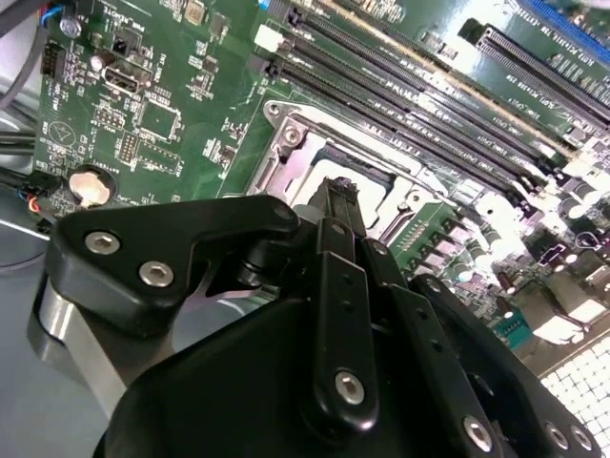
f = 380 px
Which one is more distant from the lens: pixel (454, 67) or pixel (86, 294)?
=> Pixel (454, 67) is the more distant one.
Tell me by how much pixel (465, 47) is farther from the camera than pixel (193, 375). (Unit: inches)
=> Roughly 3.7in.
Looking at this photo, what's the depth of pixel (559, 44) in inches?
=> I'd say 6.0in.
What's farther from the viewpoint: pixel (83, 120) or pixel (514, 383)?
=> The more distant is pixel (83, 120).
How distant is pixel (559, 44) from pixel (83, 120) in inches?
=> roughly 8.3in
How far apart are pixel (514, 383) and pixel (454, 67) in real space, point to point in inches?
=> My estimate is 5.0in.
